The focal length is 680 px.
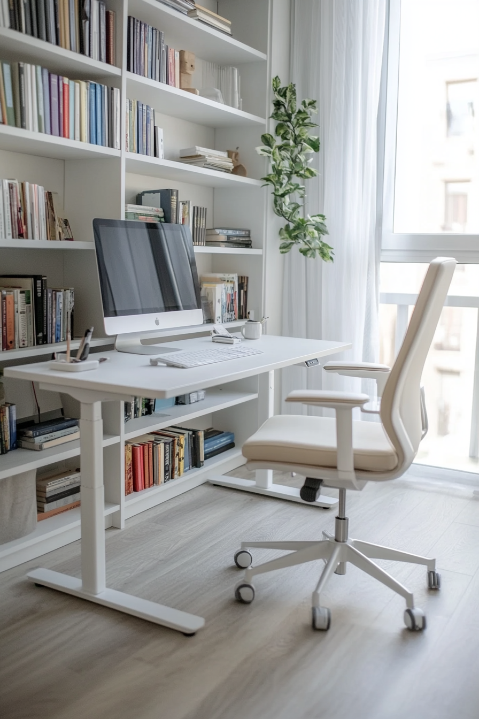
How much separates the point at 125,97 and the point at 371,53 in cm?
140

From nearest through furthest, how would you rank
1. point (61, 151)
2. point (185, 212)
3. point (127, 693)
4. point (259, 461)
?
point (127, 693), point (259, 461), point (61, 151), point (185, 212)

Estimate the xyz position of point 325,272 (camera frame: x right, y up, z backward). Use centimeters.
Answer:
(44, 45, -354)

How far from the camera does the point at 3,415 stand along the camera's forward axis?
92.2 inches

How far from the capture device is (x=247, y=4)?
341cm

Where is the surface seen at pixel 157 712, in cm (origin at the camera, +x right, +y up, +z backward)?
(-19, -83, -161)

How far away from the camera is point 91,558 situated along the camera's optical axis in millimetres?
2086

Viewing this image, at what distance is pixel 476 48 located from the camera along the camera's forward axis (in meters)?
3.27

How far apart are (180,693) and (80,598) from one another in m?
0.59

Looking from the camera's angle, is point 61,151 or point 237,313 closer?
point 61,151

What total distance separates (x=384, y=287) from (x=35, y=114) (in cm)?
204

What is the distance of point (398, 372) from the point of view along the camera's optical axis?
1.85 meters

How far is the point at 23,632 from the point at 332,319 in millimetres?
2176

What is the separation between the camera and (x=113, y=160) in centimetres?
256

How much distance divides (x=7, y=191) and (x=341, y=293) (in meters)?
1.82

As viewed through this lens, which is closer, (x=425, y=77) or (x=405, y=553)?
(x=405, y=553)

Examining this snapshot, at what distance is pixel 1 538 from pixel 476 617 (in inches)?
61.0

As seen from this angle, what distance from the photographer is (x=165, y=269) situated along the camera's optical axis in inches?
104

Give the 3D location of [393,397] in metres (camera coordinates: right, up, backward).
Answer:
(0.42, -0.10, -1.87)

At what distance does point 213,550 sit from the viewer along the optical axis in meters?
2.53

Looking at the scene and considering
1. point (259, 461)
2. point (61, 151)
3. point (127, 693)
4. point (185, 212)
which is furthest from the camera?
point (185, 212)

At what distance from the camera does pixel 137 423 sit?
286 cm

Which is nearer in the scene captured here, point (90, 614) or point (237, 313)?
point (90, 614)
